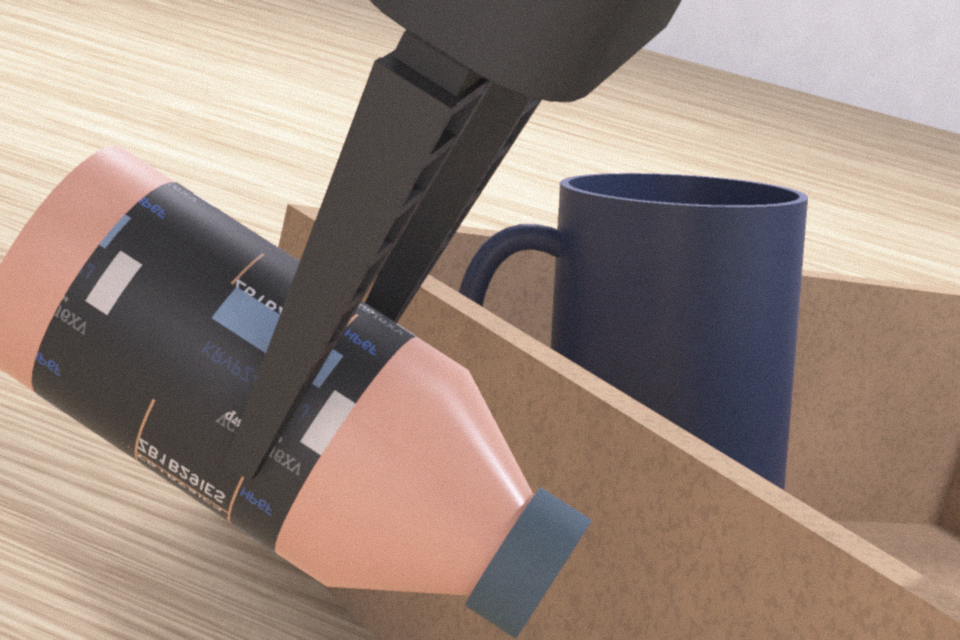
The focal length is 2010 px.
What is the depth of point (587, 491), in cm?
59.7
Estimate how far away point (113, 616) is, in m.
0.659
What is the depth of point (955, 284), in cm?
182.5
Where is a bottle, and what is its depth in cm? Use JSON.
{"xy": [183, 362], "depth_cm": 40.9}
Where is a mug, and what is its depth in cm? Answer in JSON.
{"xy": [677, 299], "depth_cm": 69.6}
